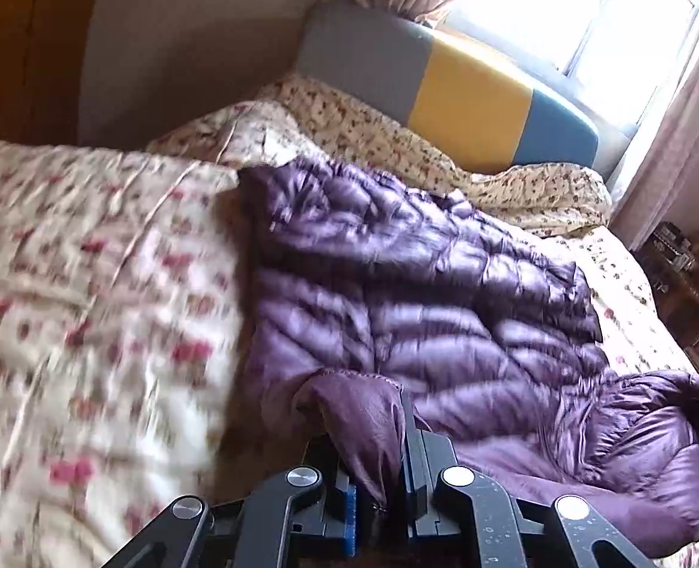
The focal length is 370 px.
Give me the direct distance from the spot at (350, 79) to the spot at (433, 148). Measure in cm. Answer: About 31.5 centimeters.
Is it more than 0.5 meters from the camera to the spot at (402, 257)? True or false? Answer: false
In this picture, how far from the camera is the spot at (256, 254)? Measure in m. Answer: 0.331 meters or so.
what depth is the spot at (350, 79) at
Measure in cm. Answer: The camera is 95.6 centimeters from the spot at (350, 79).
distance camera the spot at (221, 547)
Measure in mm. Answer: Depth: 59 millimeters.
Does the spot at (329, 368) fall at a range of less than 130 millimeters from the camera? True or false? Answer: false
